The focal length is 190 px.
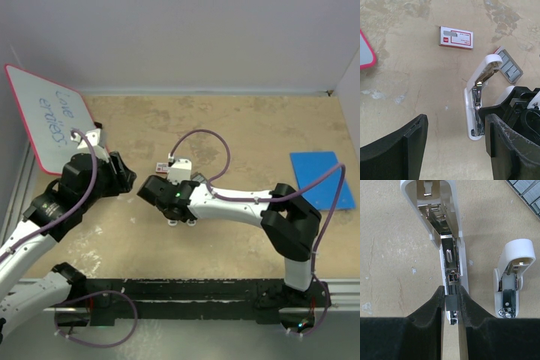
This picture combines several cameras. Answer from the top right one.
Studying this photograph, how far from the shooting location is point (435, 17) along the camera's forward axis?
1.279 ft

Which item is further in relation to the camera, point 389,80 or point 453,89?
point 453,89

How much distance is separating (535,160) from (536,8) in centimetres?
52.9

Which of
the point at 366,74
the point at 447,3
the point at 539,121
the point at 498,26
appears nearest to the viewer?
the point at 539,121

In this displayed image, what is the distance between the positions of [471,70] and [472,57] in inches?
1.08

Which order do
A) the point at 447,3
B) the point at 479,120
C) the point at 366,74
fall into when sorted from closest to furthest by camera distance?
the point at 366,74
the point at 479,120
the point at 447,3

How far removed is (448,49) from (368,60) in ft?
0.488

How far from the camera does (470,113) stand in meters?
0.373

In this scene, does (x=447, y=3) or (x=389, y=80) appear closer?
(x=389, y=80)

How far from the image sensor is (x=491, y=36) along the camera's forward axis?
1.403ft

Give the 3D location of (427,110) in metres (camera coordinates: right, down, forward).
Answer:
(-0.041, 0.037, 0.361)

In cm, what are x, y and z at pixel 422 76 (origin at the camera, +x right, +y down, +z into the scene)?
(-4.9, -2.6, 36.6)

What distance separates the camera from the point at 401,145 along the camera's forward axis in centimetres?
9.0

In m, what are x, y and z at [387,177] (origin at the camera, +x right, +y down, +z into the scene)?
(-0.023, 0.032, 0.074)

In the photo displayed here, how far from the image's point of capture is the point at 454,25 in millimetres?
401

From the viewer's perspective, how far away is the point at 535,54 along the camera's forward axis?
1.522 feet

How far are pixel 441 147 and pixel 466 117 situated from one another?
0.074 m

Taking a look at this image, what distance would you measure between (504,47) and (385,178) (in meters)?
0.396

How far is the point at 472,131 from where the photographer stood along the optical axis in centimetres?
37.2

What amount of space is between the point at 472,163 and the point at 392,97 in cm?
19.7

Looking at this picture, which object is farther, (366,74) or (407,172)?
(366,74)

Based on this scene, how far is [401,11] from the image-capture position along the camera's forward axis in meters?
0.369

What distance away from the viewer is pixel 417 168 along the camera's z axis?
120mm
